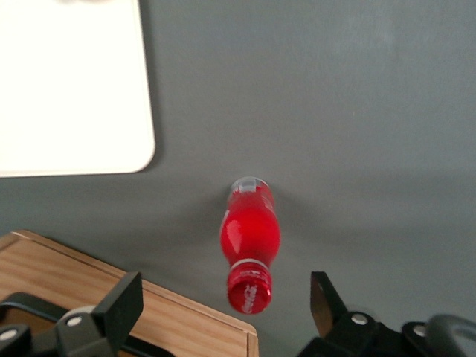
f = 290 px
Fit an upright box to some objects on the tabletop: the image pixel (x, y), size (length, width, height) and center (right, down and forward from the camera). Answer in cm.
red plastic bottle: [250, 233], [4.7, 4.1, 17.6], [1.0, 3.6, 25.3] cm

